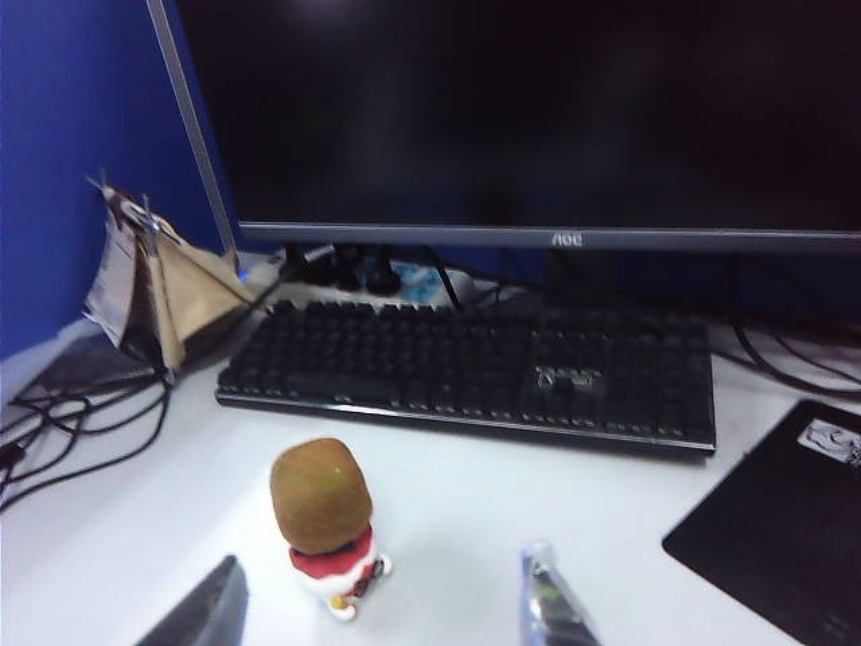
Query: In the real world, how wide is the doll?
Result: 46 millimetres
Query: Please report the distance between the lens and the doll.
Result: 339 millimetres
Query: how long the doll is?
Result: 104 millimetres
